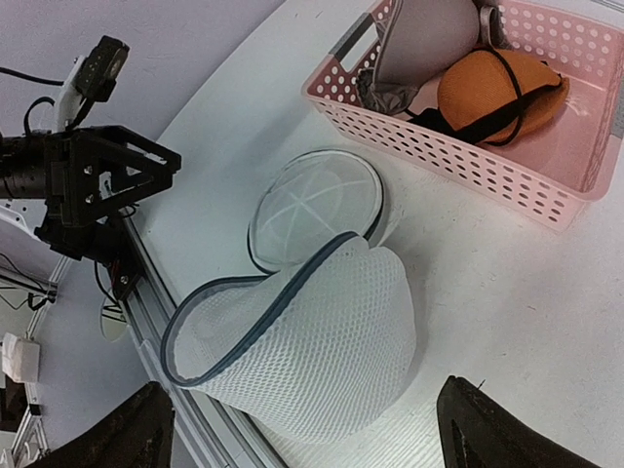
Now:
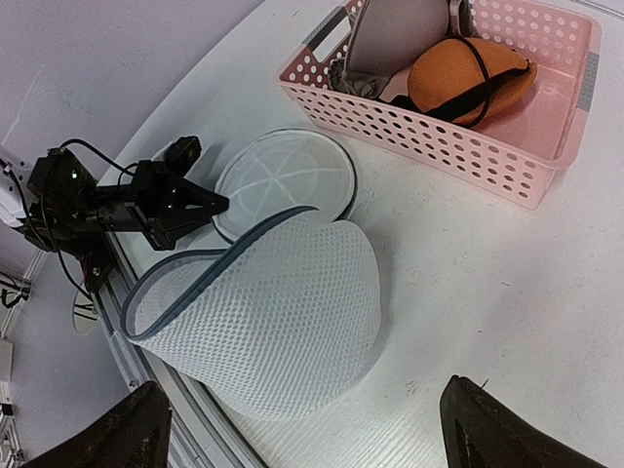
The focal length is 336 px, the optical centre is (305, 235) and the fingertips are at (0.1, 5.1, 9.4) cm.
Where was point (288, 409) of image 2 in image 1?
[329, 433]
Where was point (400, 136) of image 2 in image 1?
[431, 155]
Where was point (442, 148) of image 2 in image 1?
[473, 170]
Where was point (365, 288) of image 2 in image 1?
[400, 313]
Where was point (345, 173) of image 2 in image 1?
[375, 190]
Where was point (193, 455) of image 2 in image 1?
[223, 464]
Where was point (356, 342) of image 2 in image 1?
[393, 367]
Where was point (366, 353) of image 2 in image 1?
[402, 377]
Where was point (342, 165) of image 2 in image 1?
[372, 181]
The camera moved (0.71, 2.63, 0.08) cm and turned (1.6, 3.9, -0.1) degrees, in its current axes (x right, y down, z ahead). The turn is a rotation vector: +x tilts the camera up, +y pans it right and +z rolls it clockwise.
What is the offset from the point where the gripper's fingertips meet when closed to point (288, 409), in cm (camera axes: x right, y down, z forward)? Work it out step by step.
Match in image 1: (329, 433)
Lens distortion: too large to triangulate
Depth by eye ≈ 20.5 cm
Right of the camera ≈ -1.1 cm
Down from the camera ≈ 11.7 cm
From the fingertips = (right, down, depth) − fingertips = (-1.1, 11.7, 20.5) − (0.1, 5.1, 9.4) = (-1.2, 6.6, 11.1) cm
Between the fingers? no
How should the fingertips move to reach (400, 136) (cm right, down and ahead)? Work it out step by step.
Match in image 1: (431, 155)
Lens distortion: small
Without the rotation = (431, 155) rotated by (-1.6, -3.9, 0.1) degrees = (405, 167)
Disparity in y = 167 − 136 = 31 px
Pixels from centre = 167 − 235 = -68 px
Depth = (focal length × move down − pixels from centre × move ahead) ÷ disparity = (336 × 2.63 − (-68) × 0.08) ÷ 31 = (883.68 − (-5.44)) ÷ 31 = 889.12 ÷ 31 = 28.7 cm
Right of the camera ≈ 8.6 cm
Down from the camera ≈ -9.0 cm
From the fingertips = (right, down, depth) − fingertips = (8.6, -9.0, 28.7) − (0.1, 5.1, 9.4) = (8.5, -14.1, 19.3) cm
Between the fingers? no
